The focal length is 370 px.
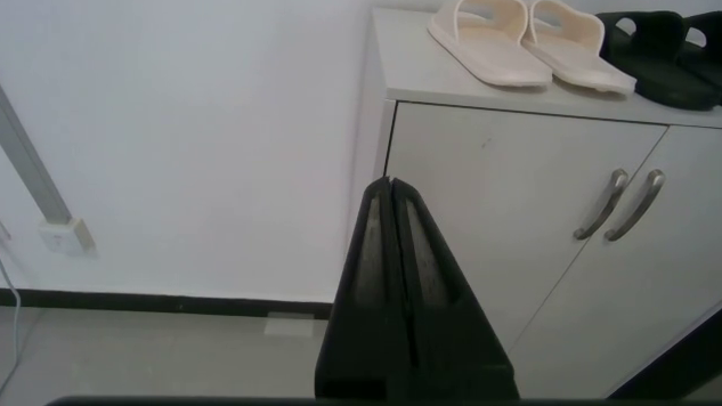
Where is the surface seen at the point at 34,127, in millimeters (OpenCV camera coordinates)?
(-384, -89, 423)

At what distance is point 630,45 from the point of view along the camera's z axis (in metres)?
0.28

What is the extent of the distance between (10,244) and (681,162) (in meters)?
0.80

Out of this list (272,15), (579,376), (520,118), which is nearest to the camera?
(520,118)

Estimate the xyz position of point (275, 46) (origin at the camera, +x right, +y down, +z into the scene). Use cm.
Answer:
(-9.1, -16.5, 38.6)

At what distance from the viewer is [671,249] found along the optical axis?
1.021 ft

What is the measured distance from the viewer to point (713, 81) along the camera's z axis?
0.825ft

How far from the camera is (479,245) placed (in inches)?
11.61

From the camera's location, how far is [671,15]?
0.902 ft

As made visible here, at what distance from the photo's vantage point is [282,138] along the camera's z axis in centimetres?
44.7

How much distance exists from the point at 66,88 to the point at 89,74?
1.33 inches

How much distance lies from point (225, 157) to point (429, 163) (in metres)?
0.31

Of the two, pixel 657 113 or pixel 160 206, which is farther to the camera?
pixel 160 206

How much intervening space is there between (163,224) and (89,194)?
9.8 centimetres

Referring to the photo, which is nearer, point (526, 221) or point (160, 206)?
point (526, 221)

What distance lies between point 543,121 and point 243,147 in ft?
1.13

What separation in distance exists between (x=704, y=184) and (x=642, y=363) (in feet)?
0.92

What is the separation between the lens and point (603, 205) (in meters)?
0.27

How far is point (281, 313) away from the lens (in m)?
0.65

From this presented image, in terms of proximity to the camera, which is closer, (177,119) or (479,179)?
(479,179)

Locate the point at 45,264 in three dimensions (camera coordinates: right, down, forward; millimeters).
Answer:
(-490, 95, 557)

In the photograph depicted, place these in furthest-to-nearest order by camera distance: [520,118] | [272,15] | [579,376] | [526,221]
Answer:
[579,376] → [272,15] → [526,221] → [520,118]

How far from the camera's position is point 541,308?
0.36m
